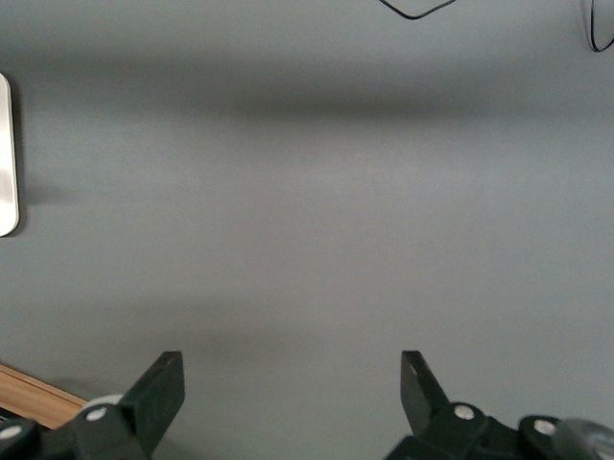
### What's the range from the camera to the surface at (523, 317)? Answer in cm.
62.6 cm from the camera.

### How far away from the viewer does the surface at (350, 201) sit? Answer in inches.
Estimated at 23.2 in.

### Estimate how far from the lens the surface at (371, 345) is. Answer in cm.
Around 62.4 cm.

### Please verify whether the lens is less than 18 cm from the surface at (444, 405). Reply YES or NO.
YES

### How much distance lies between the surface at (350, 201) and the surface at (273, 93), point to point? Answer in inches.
Estimated: 7.8 in.

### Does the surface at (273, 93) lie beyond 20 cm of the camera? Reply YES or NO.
YES

